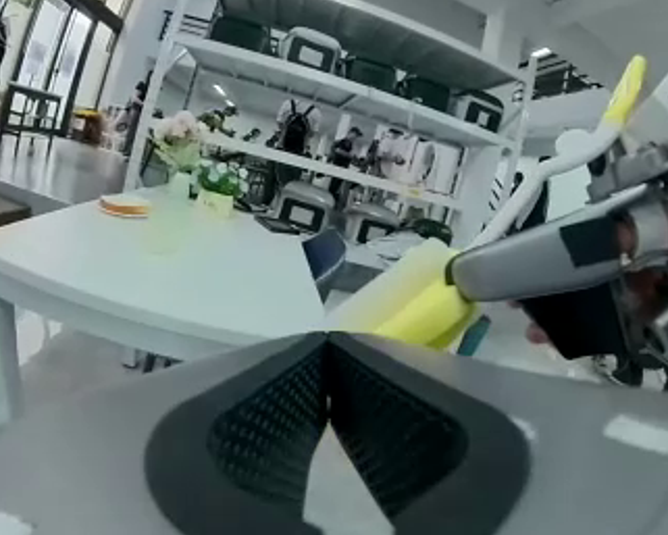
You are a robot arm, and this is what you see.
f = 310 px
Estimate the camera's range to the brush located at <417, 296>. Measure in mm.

roughly 156 millimetres

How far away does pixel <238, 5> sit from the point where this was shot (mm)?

roughly 1430 millimetres

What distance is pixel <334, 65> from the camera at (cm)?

roughly 137.0 centimetres

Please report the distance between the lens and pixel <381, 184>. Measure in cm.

roughly 153.1 centimetres

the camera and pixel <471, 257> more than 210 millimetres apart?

no

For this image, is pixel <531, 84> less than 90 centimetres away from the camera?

no

